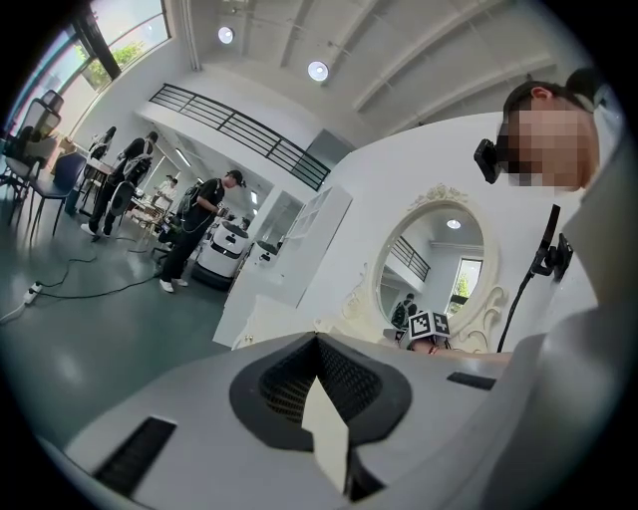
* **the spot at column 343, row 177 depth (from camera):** 2292 millimeters
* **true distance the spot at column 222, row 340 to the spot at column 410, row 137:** 2595 millimeters
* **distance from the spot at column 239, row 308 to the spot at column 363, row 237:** 1183 millimeters
